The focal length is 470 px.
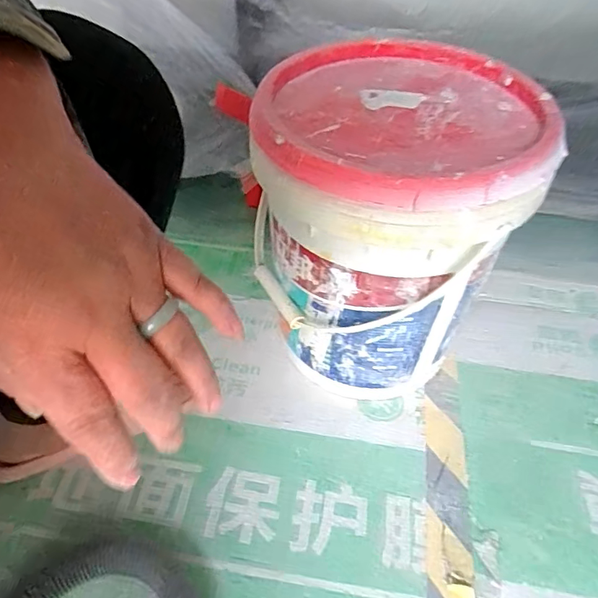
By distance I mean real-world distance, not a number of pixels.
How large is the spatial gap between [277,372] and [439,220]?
362 mm

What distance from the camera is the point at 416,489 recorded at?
55.5 cm

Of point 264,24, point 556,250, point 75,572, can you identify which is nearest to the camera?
point 75,572

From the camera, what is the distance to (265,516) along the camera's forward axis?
0.53 m

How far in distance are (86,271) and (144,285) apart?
24mm

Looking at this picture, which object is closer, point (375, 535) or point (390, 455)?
point (375, 535)

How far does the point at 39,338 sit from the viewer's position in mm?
168

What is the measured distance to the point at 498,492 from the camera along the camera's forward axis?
0.55 meters

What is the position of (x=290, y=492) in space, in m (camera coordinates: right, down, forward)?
(-0.010, 0.227, 0.548)

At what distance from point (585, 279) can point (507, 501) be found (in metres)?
0.44

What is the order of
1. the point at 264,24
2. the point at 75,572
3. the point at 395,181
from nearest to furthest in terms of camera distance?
the point at 395,181
the point at 75,572
the point at 264,24

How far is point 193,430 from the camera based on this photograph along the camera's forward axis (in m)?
0.60

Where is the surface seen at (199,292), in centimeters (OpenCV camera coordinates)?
(-4.5, -0.3, 21.0)

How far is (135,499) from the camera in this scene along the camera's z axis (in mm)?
539

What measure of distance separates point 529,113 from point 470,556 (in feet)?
1.53

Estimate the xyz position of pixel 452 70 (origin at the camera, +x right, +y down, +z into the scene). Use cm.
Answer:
(17.0, -25.3, 51.8)

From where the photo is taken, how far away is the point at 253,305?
2.420 feet

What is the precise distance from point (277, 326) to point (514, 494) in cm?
38.1

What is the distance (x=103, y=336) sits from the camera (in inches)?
6.96

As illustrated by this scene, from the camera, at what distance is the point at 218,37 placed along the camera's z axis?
0.67 meters

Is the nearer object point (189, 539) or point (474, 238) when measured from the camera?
point (474, 238)

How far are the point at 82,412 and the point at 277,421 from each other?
453mm

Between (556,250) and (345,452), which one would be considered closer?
(345,452)
